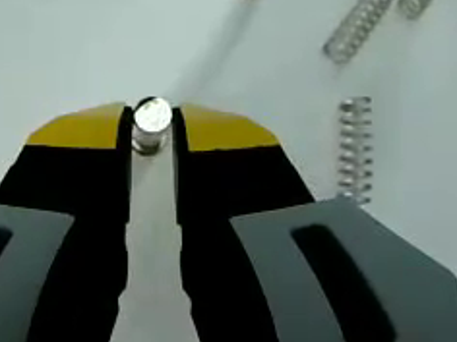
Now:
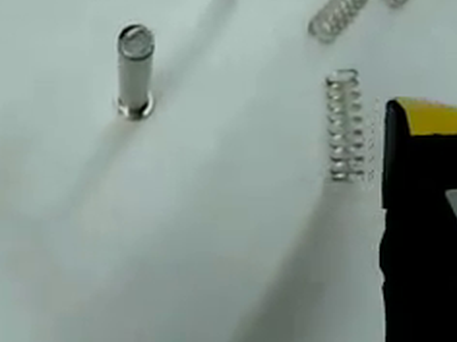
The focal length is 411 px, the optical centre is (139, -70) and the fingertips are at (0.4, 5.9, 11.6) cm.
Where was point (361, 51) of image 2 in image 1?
[374, 73]
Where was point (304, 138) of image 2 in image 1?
[317, 167]
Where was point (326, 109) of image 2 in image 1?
[339, 138]
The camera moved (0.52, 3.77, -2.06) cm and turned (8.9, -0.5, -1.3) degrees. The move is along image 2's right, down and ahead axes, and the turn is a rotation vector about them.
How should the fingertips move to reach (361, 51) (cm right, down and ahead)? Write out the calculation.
Same point in image 1: (374, 73)
Lens distortion: too large to triangulate
Estimated depth: about 18.2 cm
Right of the camera: about 11.4 cm
Down from the camera: about 6.2 cm
Offset = (right, down, depth) - fingertips = (11.4, 6.2, 18.2) - (0.4, 5.9, 11.6) = (11.0, 0.3, 6.6) cm
Between the fingers? no
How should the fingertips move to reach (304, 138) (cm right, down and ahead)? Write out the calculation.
Same point in image 1: (317, 167)
Lens distortion: too large to triangulate
Estimated depth: about 15.1 cm
Right of the camera: about 7.2 cm
Down from the camera: about 9.0 cm
Offset = (right, down, depth) - fingertips = (7.2, 9.0, 15.1) - (0.4, 5.9, 11.6) = (6.8, 3.1, 3.5) cm
Between the fingers? no
